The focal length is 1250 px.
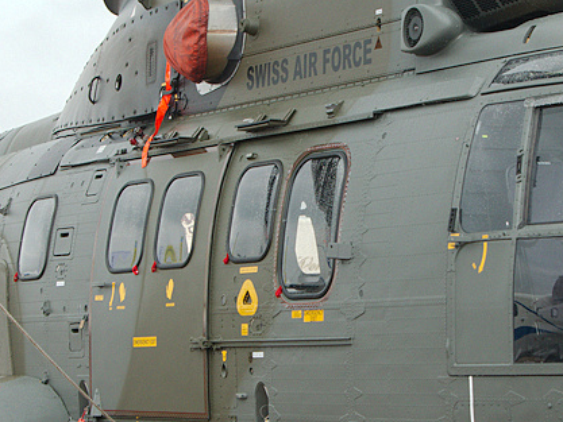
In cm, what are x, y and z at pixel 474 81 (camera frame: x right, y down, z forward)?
(100, -67, 646)

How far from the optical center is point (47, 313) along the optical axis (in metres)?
9.16

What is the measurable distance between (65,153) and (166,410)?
264 centimetres

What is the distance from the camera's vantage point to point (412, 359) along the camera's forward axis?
628 centimetres

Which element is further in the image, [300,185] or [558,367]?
[300,185]

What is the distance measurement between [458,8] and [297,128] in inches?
46.5

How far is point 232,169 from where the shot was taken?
7.69 metres

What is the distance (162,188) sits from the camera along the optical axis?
8.24 meters

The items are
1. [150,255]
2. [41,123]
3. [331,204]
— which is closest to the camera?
[331,204]

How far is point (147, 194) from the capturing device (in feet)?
27.4

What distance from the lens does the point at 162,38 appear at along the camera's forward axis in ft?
28.3

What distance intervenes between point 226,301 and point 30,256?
2.58 metres

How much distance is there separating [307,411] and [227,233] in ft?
4.19

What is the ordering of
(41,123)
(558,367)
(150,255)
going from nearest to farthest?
1. (558,367)
2. (150,255)
3. (41,123)

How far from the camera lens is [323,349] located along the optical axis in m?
6.76

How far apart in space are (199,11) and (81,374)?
264 centimetres

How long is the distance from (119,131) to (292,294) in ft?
8.76

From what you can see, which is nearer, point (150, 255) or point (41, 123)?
point (150, 255)

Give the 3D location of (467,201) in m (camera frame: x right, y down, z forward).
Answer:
(0.92, -0.05, 6.18)

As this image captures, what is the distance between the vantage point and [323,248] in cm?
687

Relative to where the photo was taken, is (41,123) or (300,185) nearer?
(300,185)

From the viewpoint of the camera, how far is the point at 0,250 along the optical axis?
9926mm

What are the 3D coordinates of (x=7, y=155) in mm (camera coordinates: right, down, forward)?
(-2367, -478, 10946)
